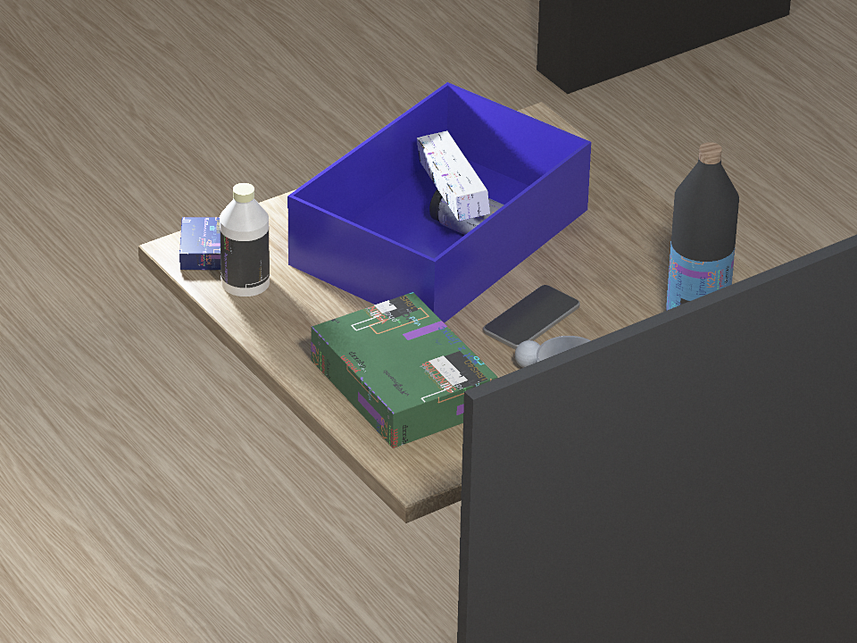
* **the bottle @ (245,244) width estimate:** 0.07 metres
* **distance from camera to the bottle @ (245,244):** 4.66 metres
